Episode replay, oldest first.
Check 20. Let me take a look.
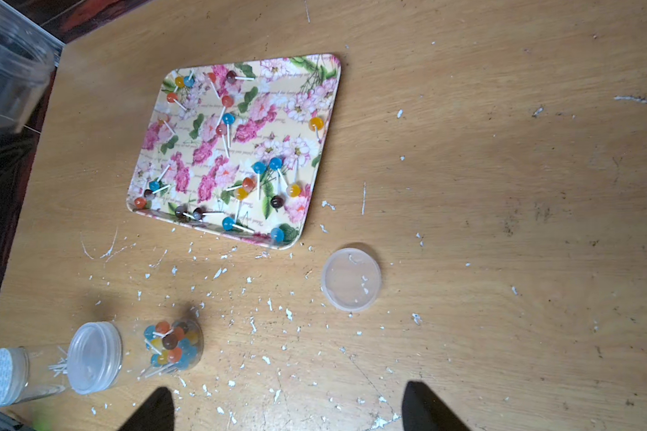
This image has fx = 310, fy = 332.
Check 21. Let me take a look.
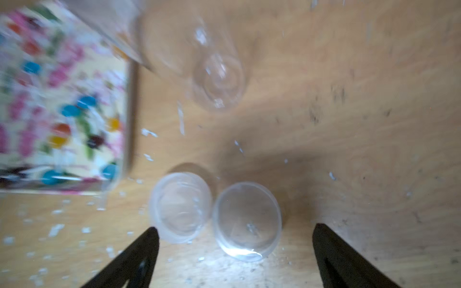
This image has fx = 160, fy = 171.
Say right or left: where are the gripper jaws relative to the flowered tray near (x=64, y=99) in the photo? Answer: right
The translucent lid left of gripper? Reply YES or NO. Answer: NO
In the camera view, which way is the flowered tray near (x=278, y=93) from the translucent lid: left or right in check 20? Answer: right
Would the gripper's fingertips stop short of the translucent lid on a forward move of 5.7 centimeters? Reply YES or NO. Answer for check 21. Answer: NO
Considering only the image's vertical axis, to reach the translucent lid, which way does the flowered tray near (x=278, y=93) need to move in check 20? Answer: down
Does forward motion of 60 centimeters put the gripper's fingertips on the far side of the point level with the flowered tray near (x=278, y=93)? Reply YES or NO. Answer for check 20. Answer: YES
